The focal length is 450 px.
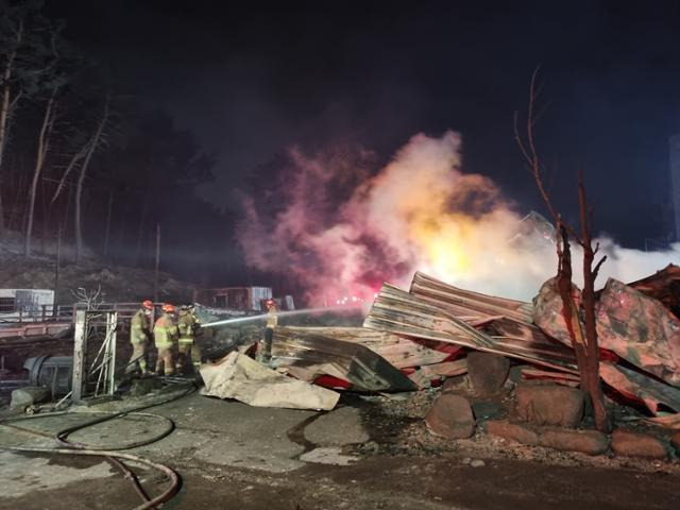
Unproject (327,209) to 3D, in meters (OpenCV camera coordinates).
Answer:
(-0.74, -2.72, 26.86)

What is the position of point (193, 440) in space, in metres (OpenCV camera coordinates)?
(-2.07, 2.63, 6.32)

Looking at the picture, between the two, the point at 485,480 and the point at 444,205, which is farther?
the point at 444,205

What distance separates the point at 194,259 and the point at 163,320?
4785cm

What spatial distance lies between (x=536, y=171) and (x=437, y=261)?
10534 millimetres

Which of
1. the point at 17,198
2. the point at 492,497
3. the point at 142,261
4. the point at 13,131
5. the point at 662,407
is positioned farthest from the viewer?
the point at 142,261

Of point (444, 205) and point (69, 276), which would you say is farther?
point (69, 276)

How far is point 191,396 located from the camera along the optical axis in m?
8.93

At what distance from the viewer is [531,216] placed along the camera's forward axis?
13.1m

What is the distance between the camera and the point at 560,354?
22.0 feet

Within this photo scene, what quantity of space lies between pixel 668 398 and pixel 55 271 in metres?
31.8

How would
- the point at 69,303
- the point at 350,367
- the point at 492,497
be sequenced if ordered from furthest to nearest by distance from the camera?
the point at 69,303 > the point at 350,367 > the point at 492,497

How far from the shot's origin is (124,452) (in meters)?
5.78

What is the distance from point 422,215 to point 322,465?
1256 cm

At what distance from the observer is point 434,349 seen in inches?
313

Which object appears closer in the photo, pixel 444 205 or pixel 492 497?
pixel 492 497

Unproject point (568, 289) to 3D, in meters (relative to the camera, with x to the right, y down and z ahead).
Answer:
(2.99, 0.45, 5.82)

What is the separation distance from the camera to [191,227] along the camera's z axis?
5919 cm

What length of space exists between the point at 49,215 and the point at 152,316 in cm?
3139

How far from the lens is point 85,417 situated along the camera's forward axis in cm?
760

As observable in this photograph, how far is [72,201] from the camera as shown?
144ft

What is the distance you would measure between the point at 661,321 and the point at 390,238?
1341 cm

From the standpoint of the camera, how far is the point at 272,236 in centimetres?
3988
